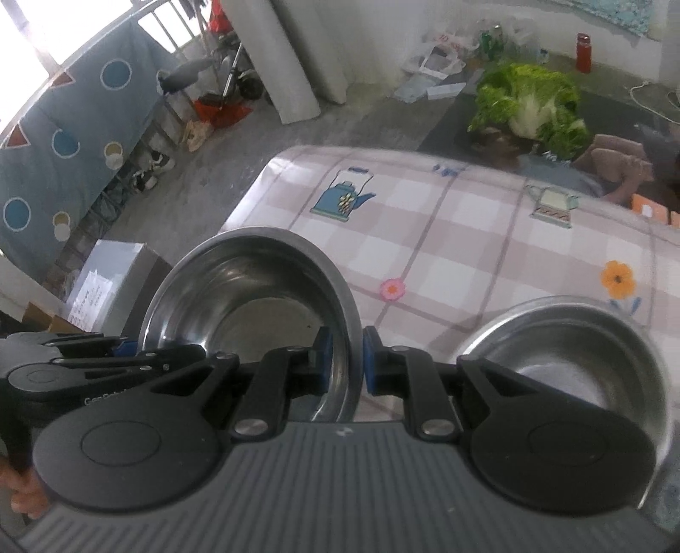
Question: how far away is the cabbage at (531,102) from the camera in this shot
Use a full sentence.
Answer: The cabbage at (531,102) is at a depth of 31.2 centimetres.

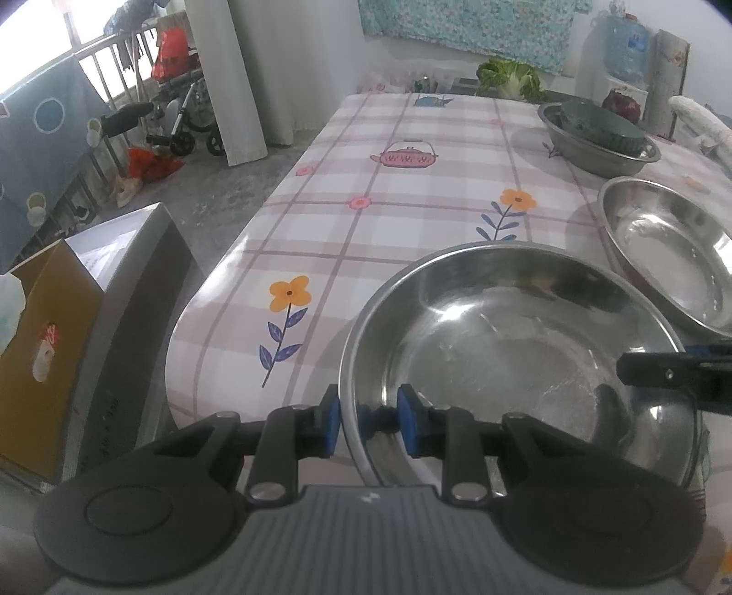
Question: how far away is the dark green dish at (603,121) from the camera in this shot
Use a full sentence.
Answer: The dark green dish at (603,121) is at a depth of 31.0 centimetres.

